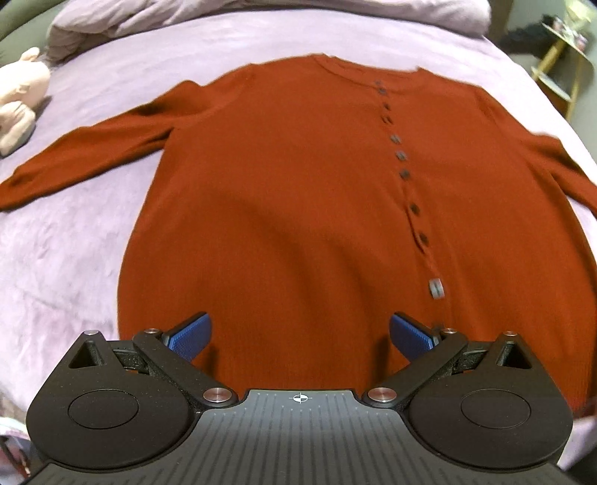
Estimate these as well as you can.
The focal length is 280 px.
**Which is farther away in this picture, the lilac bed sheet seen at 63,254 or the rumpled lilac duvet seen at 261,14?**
rumpled lilac duvet

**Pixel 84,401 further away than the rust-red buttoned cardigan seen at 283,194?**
No

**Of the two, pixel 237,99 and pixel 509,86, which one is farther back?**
pixel 509,86

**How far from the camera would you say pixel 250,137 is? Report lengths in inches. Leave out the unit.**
10.3

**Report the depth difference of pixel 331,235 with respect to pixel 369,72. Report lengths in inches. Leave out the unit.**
-6.2

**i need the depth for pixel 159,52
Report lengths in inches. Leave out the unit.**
17.9

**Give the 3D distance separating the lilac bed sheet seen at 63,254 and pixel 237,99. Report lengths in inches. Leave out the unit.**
10.7

